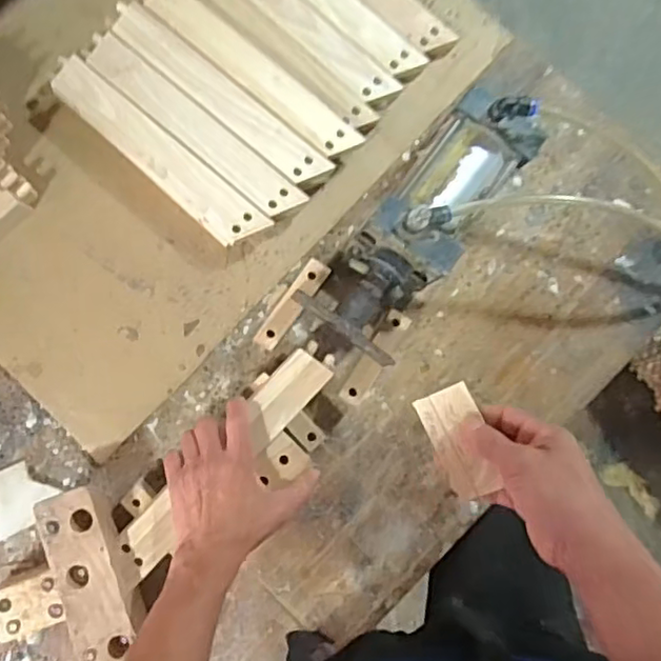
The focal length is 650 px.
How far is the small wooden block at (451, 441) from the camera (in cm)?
52.6
